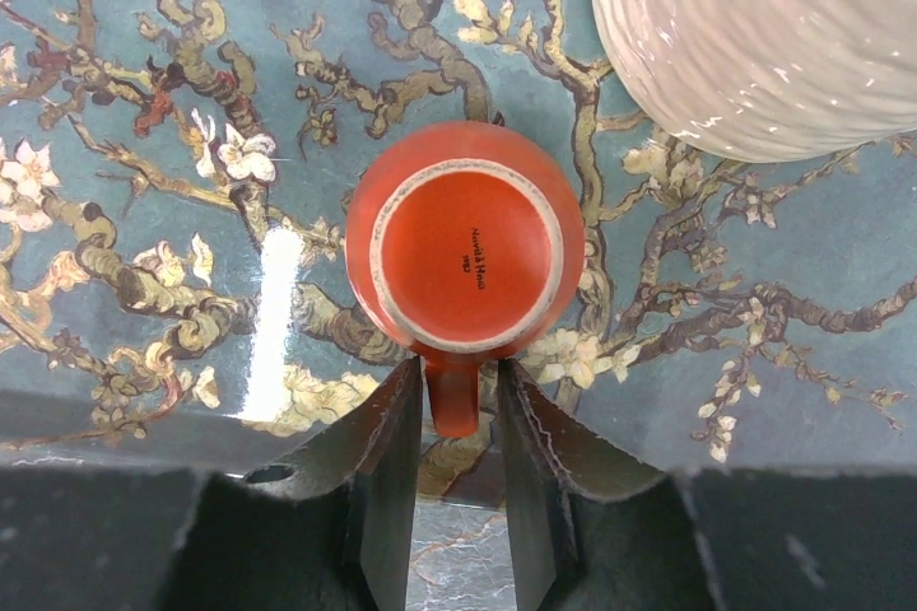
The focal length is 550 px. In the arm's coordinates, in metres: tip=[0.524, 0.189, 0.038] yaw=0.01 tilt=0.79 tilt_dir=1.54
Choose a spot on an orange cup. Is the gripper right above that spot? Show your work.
Orange cup: at (465, 223)
Spot straight below the gripper: (458, 369)
Offset right in the picture: about 0.000 m
Offset up in the picture: about 0.037 m
Picture right, in the arm's axes = (cos(yaw), sin(yaw)) = (cos(0.01), sin(0.01)) = (1.000, 0.010)
Picture up, in the arm's axes = (-sin(yaw), cos(yaw)) = (-0.010, 1.000)
Move = offset right * picture right + offset up * picture up = 0.000 * (1.000, 0.010) + 0.037 * (-0.010, 1.000) = (0.000, 0.037) m
Target = tip + move = (0.524, 0.189) + (0.000, 0.037) = (0.524, 0.226) m
Length of the move = sqrt(0.000^2 + 0.037^2) = 0.037 m
Lined up (within 0.02 m)? 0.037 >= 0.02, so no
